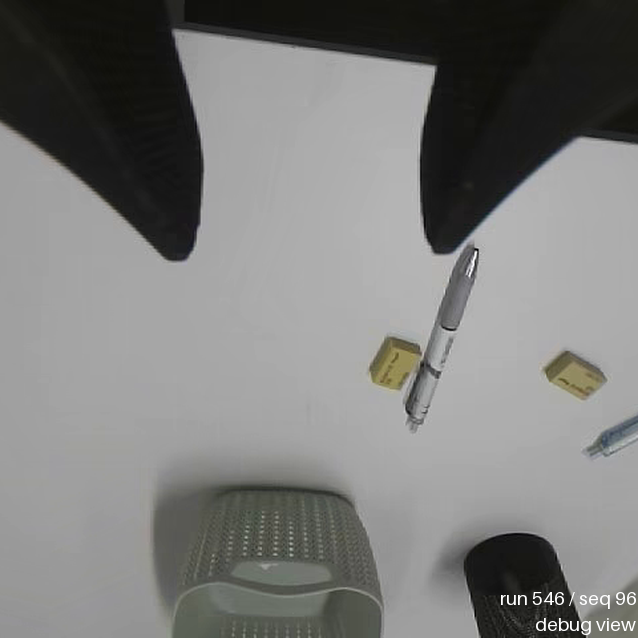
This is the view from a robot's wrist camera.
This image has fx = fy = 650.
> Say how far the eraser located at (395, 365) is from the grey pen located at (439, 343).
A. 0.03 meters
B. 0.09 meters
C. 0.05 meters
A. 0.03 meters
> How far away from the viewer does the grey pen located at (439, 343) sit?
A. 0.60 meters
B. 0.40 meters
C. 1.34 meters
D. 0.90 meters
B. 0.40 meters
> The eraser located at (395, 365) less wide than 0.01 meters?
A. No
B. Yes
A. No
